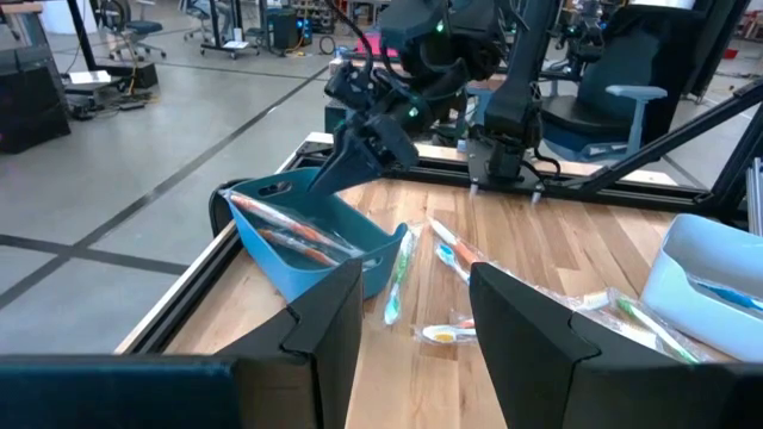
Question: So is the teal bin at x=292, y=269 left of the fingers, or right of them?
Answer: left

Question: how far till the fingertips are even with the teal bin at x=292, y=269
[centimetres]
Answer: 22.4 cm

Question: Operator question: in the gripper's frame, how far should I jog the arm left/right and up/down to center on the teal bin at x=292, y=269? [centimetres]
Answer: 9.6 cm left, 11.3 cm down

